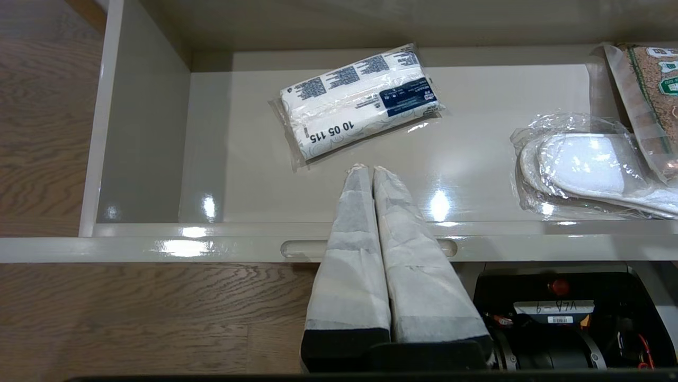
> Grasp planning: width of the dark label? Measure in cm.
Width-wise, the dark label comes in at 3.5 cm.
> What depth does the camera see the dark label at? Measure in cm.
Relative to the camera, the dark label sits at a depth of 43.8 cm.
